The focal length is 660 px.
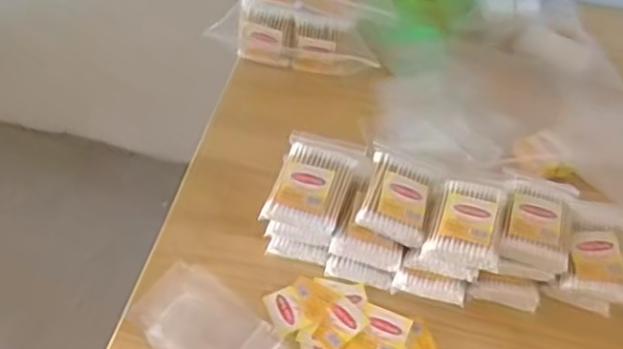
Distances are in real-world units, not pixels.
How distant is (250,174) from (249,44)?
0.142m

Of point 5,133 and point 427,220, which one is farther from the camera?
point 5,133

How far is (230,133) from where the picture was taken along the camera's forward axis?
2.137ft

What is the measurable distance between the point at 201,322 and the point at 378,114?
0.284 meters

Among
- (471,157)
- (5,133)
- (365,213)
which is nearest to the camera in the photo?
(365,213)

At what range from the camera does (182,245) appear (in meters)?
0.584

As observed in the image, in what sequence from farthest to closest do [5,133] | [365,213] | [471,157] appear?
[5,133] > [471,157] > [365,213]

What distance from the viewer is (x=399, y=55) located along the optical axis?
744mm

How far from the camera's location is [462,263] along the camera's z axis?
50.1 cm

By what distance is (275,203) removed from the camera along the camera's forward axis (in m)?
0.524

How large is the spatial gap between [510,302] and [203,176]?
0.975 ft

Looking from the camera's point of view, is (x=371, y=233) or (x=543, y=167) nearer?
(x=371, y=233)

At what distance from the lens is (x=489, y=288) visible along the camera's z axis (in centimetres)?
53.0

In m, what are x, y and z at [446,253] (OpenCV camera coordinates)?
(0.103, 0.060, 0.502)

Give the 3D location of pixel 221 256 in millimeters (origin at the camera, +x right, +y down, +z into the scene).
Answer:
(-82, 75, 594)

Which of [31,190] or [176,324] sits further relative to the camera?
[31,190]

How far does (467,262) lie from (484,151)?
0.506 feet

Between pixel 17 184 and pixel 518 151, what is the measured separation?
3.070ft

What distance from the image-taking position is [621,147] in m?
0.641

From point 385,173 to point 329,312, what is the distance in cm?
12.3

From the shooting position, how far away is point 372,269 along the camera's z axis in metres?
0.546

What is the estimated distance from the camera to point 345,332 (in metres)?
0.528

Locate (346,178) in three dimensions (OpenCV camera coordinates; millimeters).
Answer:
(29, 4, 545)
